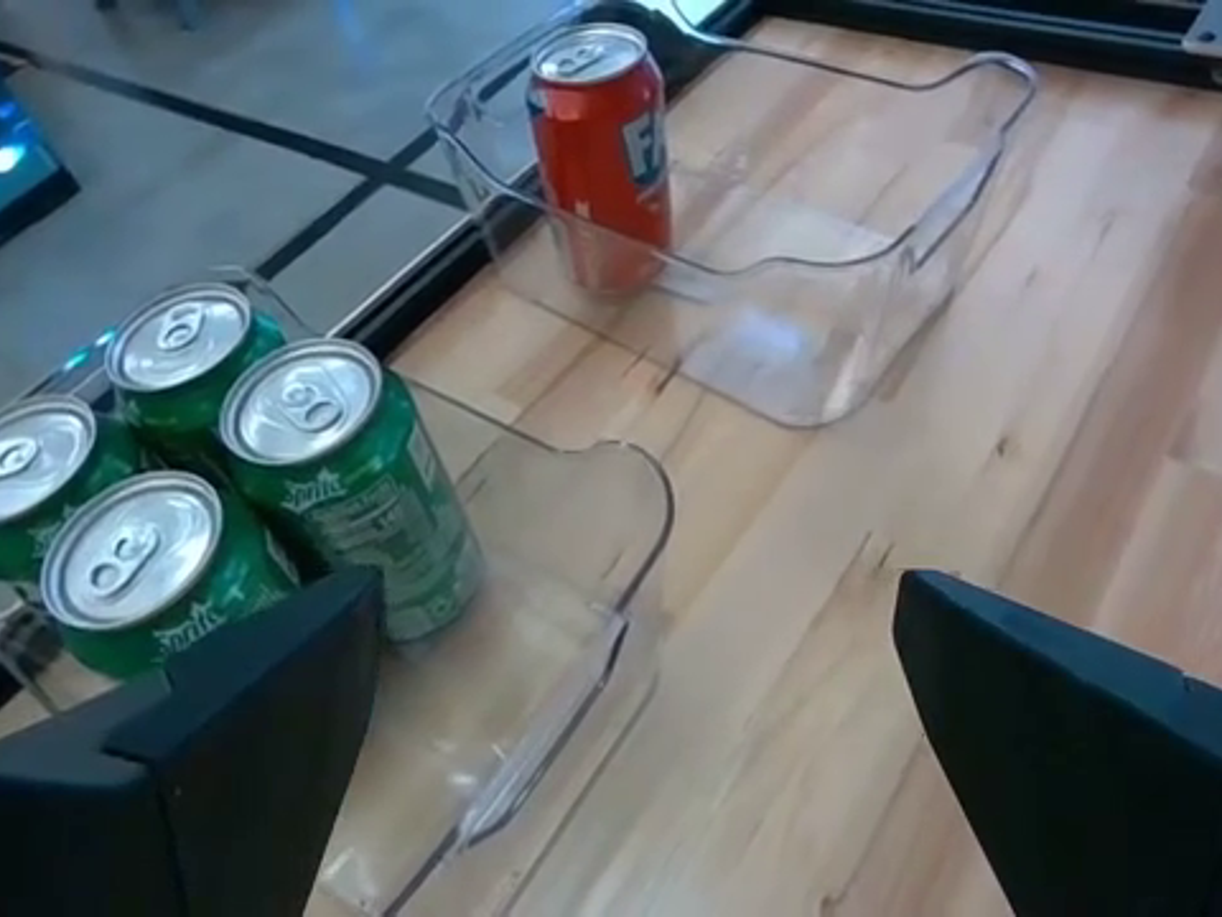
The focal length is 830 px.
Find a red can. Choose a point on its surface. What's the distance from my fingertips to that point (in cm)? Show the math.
Where the fingertips would meet: at (642, 610), depth ≈ 11.0 cm
Red can: at (594, 85), depth ≈ 36.2 cm
Ahead = object depth − fingertip depth = 36.2 − 11.0 = 25.2 cm
Right of the fingertips ≈ 0.3 cm
Down from the fingertips ≈ -18.7 cm
Straight-line distance = √(ahead² + right² + down²) = √(25.2² + 0.3² + (-18.7)²) = 31.4 cm
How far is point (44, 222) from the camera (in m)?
2.34
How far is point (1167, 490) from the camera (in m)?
0.34
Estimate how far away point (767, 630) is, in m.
0.33
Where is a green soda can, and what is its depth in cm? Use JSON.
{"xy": [44, 454], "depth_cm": 27.0}
